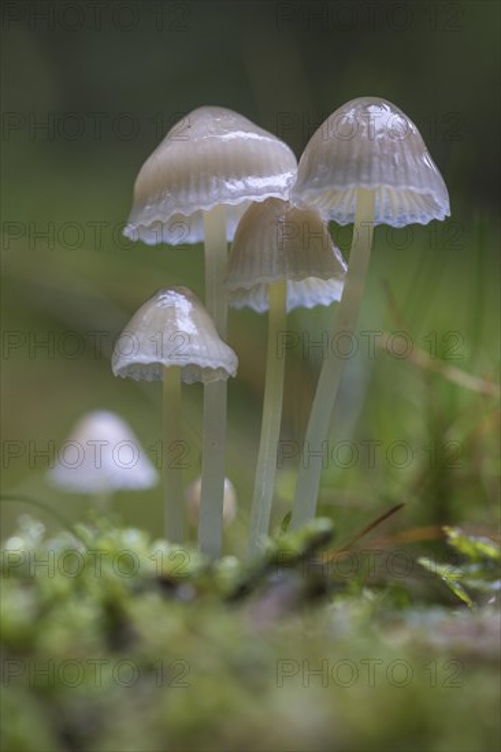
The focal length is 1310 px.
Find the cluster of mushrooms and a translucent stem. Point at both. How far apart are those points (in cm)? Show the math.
Cluster of mushrooms: pixel (264, 274), depth: about 15.0 cm
Translucent stem: pixel (215, 393), depth: about 15.5 cm
Offset across the image: about 1.5 cm
Depth offset = 15.5 - 15.0 = 0.5 cm
Distance = sqrt(offset across the image^2 + depth offset^2) = sqrt(1.5^2 + 0.5^2) = 1.6 cm
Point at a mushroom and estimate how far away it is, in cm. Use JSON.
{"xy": [211, 213], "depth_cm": 15.7}
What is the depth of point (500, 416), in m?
0.20
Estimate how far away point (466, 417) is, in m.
0.20
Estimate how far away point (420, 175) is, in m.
0.14
